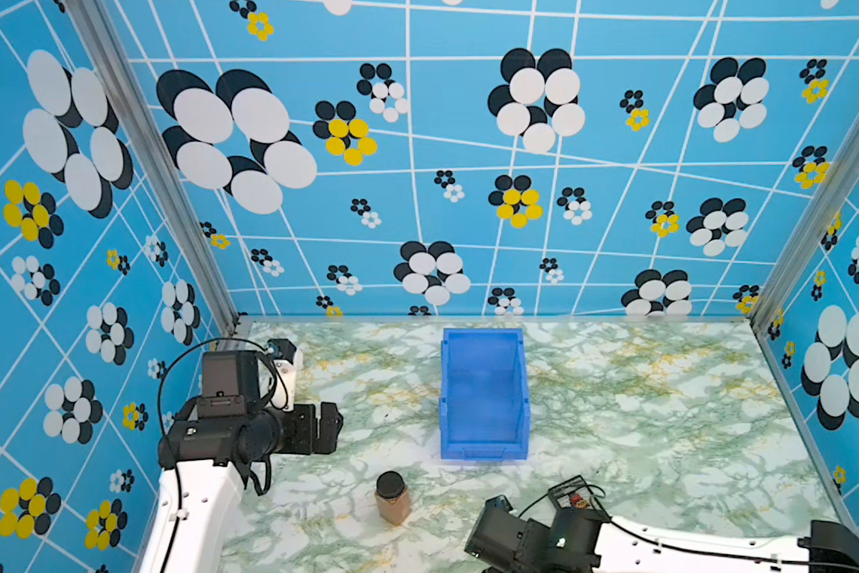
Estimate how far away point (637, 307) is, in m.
1.246
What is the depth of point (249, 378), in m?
0.618
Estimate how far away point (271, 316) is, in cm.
126.4
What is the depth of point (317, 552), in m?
0.903
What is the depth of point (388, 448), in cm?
102.5
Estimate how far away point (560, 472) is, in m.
0.990
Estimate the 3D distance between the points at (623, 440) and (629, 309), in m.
0.350
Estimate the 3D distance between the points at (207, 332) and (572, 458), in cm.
80.9
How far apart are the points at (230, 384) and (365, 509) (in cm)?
42.7
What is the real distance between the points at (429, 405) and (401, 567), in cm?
31.4
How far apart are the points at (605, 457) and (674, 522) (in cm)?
15.8
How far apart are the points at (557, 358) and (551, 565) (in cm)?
65.5
